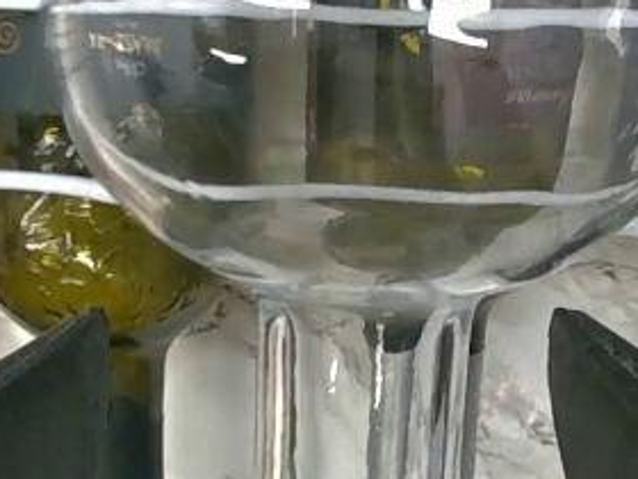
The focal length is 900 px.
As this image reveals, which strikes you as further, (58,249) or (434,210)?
(58,249)

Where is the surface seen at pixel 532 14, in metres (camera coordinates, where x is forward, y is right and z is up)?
(0.091, 0.022, 0.023)

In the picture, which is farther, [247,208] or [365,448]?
[365,448]

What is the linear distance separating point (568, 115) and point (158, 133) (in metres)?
0.048

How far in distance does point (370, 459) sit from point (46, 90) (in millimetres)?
126

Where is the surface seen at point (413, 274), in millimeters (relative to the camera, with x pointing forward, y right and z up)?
(111, 12, -4)

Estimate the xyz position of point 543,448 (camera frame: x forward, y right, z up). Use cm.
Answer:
(29.1, 7.4, -6.8)

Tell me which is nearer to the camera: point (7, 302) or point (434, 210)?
point (434, 210)

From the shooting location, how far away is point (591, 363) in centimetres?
12.0

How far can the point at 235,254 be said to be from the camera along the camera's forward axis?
0.376ft

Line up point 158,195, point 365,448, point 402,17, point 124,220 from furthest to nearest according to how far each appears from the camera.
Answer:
1. point 124,220
2. point 365,448
3. point 158,195
4. point 402,17

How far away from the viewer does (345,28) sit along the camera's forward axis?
9.3 cm

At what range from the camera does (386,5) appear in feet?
0.300

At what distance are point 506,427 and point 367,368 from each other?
0.575ft

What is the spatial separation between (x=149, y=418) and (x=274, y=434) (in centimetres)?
12.8

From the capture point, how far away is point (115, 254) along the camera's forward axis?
22.6 cm

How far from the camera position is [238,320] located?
0.302 m

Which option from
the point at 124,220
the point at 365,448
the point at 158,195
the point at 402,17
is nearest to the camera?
the point at 402,17

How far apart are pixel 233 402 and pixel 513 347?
96 millimetres

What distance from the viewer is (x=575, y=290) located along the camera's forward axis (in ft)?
0.915

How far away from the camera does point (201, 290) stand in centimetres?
24.0

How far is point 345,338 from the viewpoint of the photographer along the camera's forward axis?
130 millimetres

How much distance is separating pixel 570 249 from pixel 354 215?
0.029 meters
